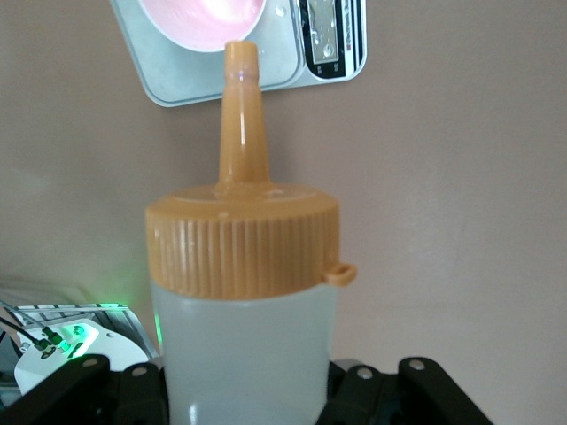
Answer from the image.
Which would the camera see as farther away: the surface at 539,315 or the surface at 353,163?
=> the surface at 539,315
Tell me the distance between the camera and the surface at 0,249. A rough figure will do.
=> 50 cm
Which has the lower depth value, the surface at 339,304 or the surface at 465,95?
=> the surface at 465,95
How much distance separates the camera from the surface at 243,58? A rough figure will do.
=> 28 cm
